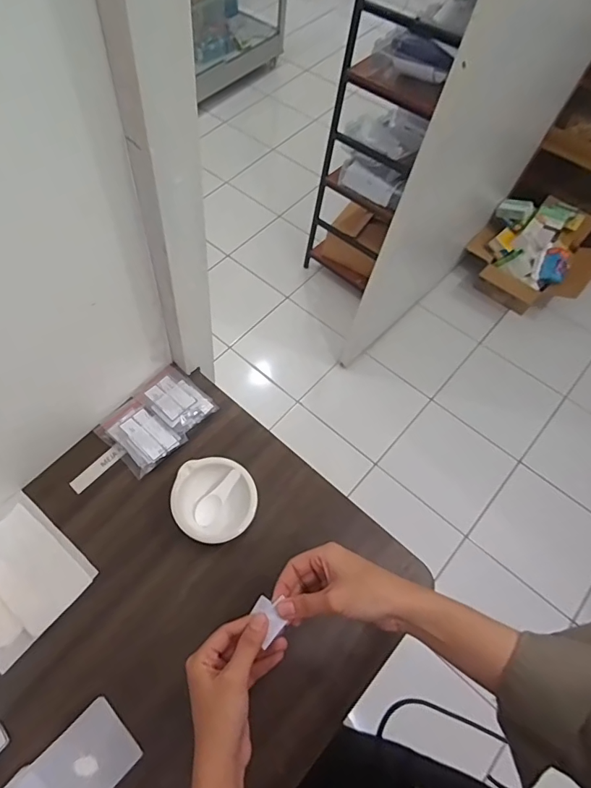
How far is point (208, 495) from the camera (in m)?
0.54
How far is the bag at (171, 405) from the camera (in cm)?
63.1
